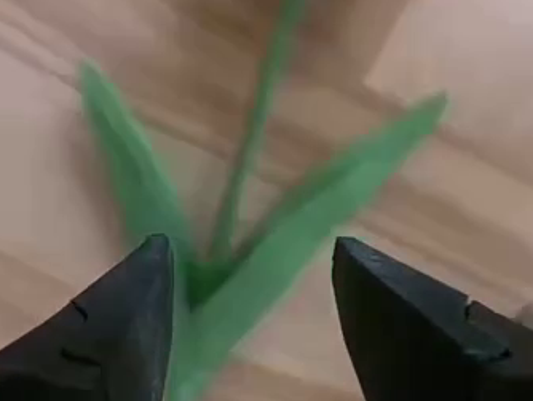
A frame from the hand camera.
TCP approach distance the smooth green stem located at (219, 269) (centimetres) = 2.4
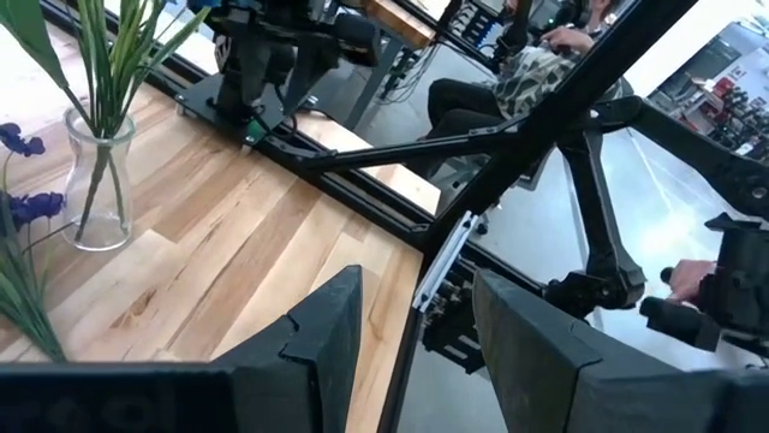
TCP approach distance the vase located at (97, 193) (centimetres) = 23.0
